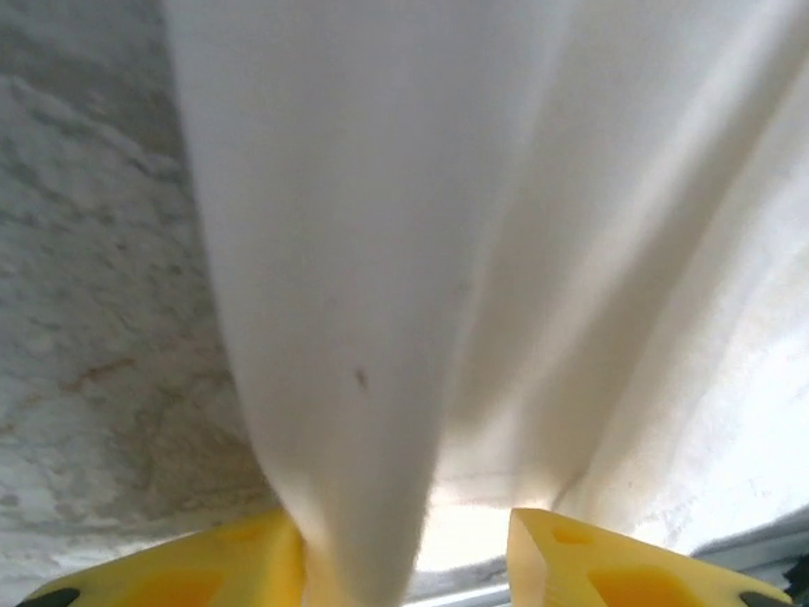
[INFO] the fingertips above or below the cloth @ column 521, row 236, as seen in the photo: below
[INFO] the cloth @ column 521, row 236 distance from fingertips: 6 cm
